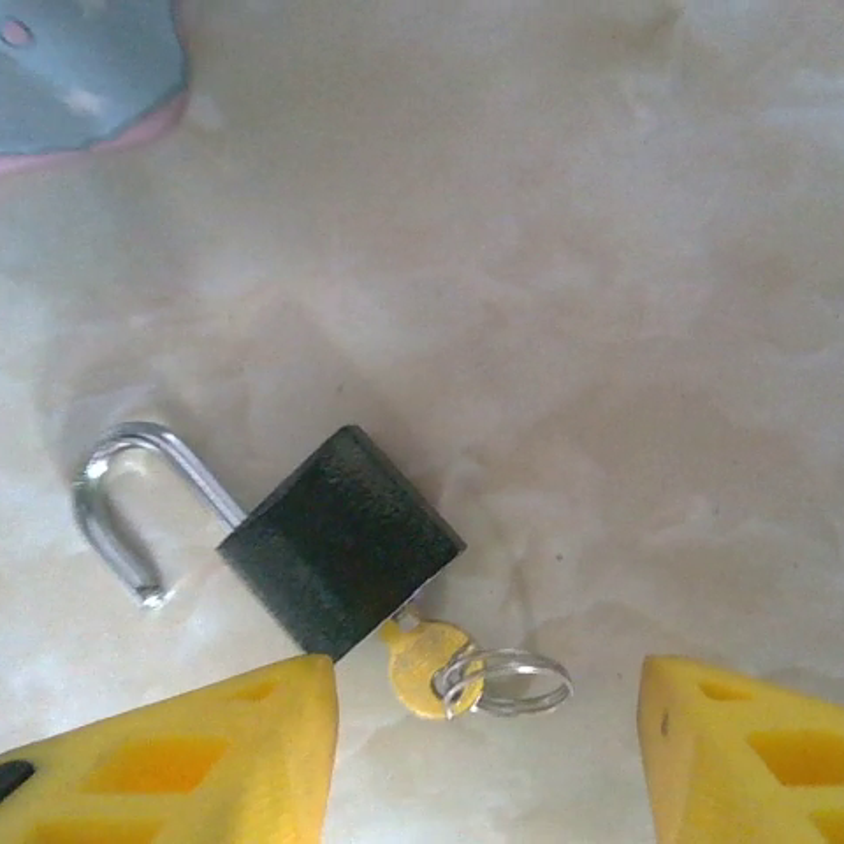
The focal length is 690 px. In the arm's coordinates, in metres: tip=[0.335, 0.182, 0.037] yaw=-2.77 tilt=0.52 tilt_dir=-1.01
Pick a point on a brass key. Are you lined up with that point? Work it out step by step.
Brass key: at (410, 665)
Where the gripper would land: (503, 641)
Error right in the picture ≈ -0.015 m
Error up in the picture ≈ -0.003 m
Picture right, in the arm's axes = (cos(yaw), sin(yaw)) = (cos(-2.77), sin(-2.77)) = (-0.932, -0.363)
Picture up, in the arm's axes = (-sin(yaw), cos(yaw)) = (0.363, -0.932)
Move = error right × picture right + error up × picture up = -0.015 × (-0.932, -0.363) + (-0.003) × (0.363, -0.932) = (0.013, 0.008) m
Target = tip + move = (0.335, 0.182) + (0.013, 0.008) = (0.348, 0.190) m
Distance to move = √(0.013² + 0.008²) = 0.015 m
Lined up (within 0.02 m)? 0.015 < 0.02, so yes
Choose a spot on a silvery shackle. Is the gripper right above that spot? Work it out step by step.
Silvery shackle: at (190, 468)
Where the gripper would land: (503, 641)
Error right in the picture ≈ -0.057 m
Error up in the picture ≈ 0.031 m
Picture right, in the arm's axes = (cos(yaw), sin(yaw)) = (cos(-2.77), sin(-2.77)) = (-0.932, -0.363)
Picture up, in the arm's axes = (-sin(yaw), cos(yaw)) = (0.363, -0.932)
Move = error right × picture right + error up × picture up = -0.057 × (-0.932, -0.363) + 0.031 × (0.363, -0.932) = (0.064, -0.008) m
Target = tip + move = (0.335, 0.182) + (0.064, -0.008) = (0.399, 0.174) m
Distance to move = √(0.064² + (-0.008)²) = 0.064 m
Lined up (within 0.02 m)? 0.064 ≥ 0.02, so no
